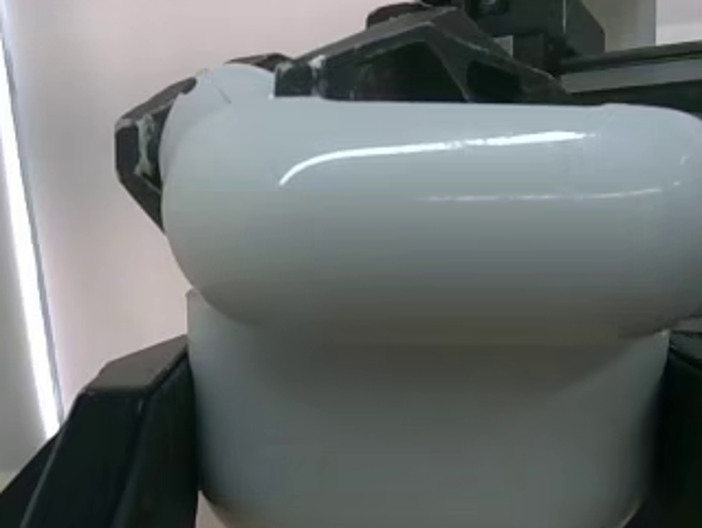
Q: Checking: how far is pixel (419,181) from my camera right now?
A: ~7 cm
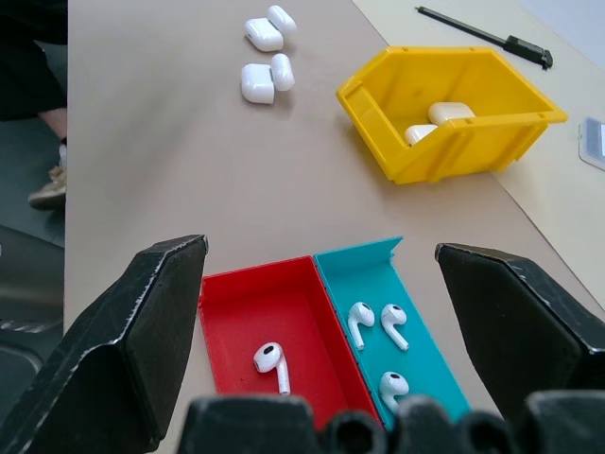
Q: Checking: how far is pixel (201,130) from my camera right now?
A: ~34 cm
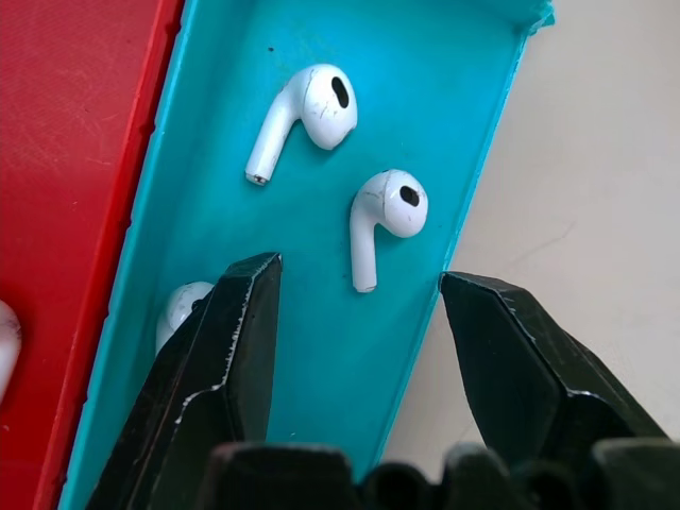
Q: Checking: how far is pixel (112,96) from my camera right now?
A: ~9 cm
